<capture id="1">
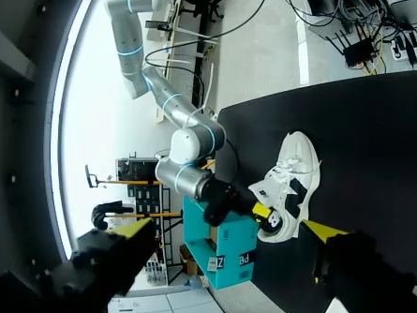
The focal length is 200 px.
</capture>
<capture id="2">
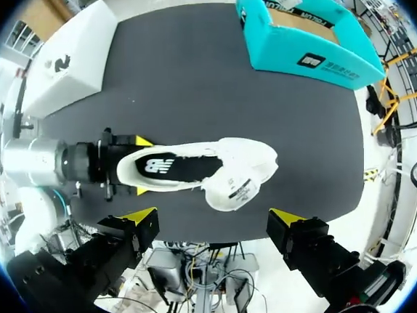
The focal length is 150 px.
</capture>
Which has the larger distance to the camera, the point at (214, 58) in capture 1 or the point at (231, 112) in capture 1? the point at (214, 58) in capture 1
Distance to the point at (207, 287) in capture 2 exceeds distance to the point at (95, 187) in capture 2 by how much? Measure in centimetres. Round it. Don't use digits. forty-one centimetres
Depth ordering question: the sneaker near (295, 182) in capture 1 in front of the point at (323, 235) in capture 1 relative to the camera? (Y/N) N
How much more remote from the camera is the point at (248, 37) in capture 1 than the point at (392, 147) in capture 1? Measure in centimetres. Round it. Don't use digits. one hundred seventy-seven centimetres
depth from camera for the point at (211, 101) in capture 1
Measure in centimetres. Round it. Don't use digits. three hundred one centimetres
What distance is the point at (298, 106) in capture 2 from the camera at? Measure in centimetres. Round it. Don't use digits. thirty-one centimetres
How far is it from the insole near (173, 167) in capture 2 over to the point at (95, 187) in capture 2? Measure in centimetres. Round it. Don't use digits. twenty-six centimetres
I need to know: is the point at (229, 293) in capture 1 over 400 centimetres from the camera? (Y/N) N
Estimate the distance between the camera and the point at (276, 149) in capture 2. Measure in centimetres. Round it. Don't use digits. thirty-two centimetres
